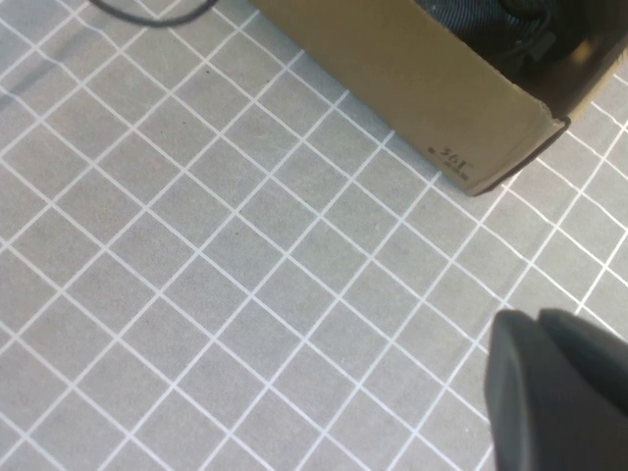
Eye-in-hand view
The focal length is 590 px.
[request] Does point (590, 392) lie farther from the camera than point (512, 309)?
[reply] Nope.
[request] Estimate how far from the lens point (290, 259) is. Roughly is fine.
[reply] Roughly 421 mm.
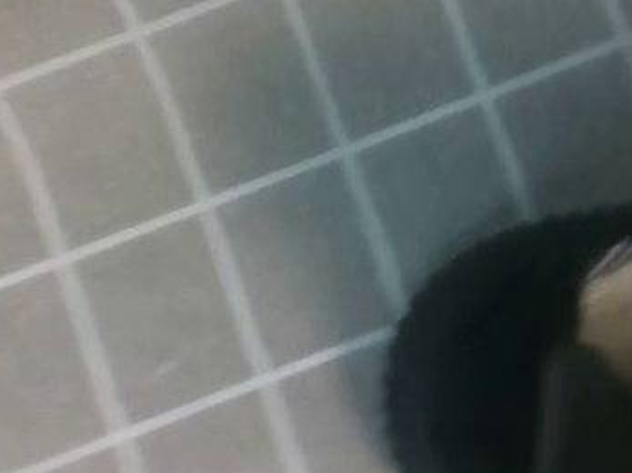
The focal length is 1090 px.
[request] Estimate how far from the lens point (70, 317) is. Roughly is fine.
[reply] Roughly 287 mm.
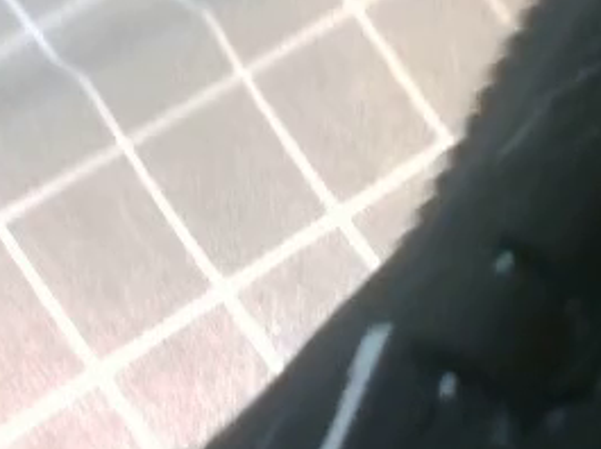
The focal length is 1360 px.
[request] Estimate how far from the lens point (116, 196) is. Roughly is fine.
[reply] Roughly 380 mm.
